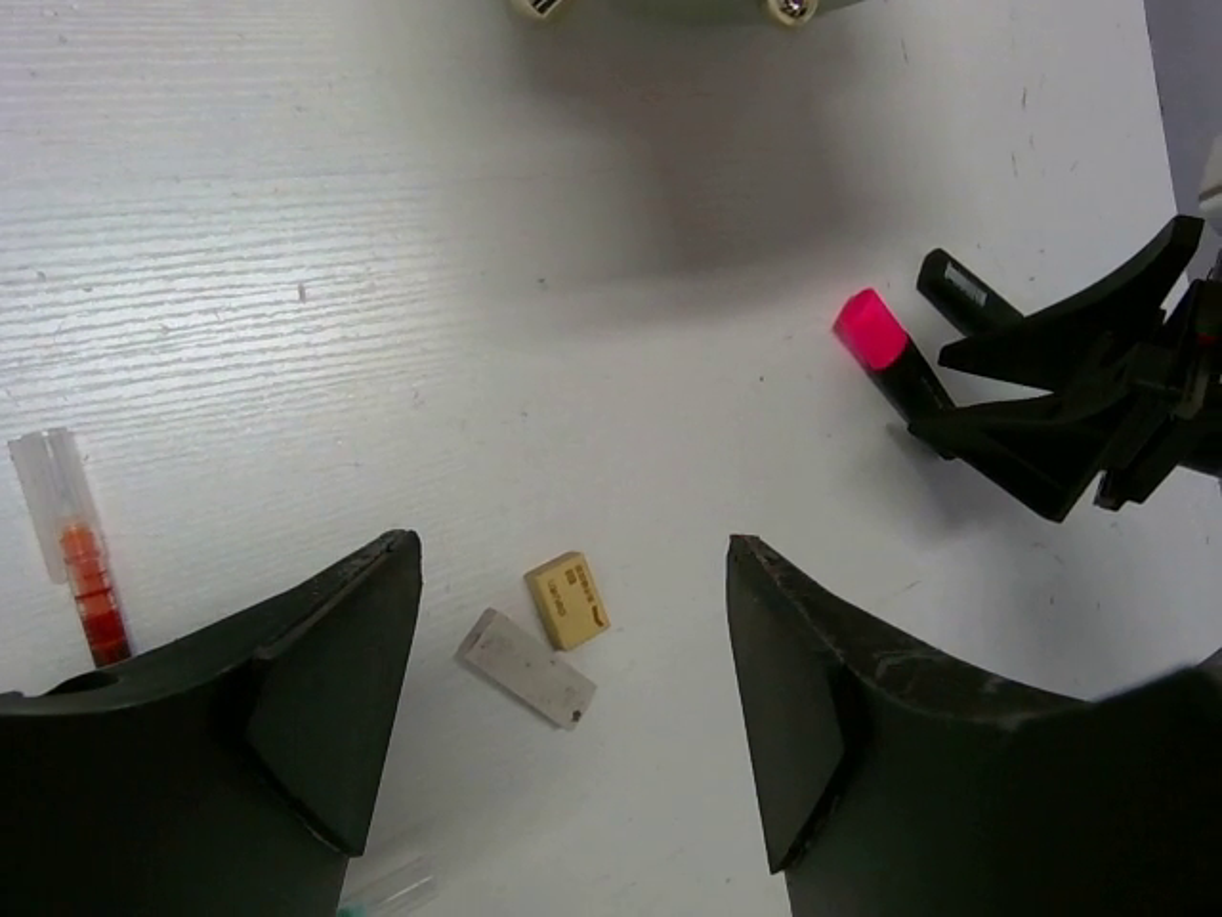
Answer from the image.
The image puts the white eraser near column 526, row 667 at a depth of 28cm.
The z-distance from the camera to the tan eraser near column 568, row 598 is 29cm.
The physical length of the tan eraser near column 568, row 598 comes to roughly 3cm.
